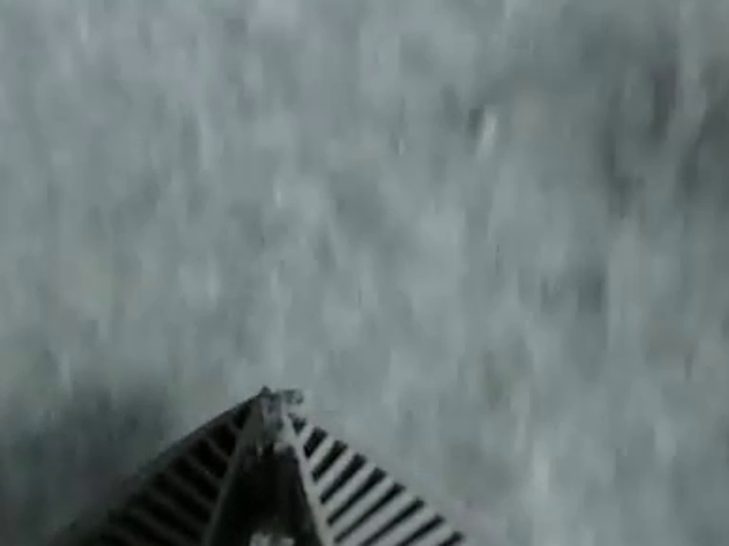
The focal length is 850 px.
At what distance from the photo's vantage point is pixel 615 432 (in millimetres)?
161

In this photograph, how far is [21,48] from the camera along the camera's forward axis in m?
0.194

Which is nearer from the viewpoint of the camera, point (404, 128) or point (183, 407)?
point (183, 407)

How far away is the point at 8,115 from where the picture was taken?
18.6 cm

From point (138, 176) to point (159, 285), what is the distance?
0.026 metres

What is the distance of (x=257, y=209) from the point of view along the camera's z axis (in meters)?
0.177

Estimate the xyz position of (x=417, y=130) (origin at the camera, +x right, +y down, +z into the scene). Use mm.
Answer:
(11, -31, 186)

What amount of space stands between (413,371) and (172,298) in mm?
50

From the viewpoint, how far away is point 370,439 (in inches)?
6.26

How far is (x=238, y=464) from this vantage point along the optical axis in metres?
0.115

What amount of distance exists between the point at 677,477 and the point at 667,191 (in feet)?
0.194

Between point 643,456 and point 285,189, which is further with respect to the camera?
point 285,189

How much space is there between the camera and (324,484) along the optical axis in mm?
108

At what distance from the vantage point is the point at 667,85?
0.191 meters

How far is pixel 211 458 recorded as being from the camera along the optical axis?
118 mm

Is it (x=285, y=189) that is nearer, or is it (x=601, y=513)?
(x=601, y=513)

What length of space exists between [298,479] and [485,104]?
107 millimetres

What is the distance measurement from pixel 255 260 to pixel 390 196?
0.032 m

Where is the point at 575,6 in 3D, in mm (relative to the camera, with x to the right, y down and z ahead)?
(48, -61, 199)

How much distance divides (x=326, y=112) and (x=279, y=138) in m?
0.012

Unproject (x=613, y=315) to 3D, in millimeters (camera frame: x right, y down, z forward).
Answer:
(49, 8, 170)
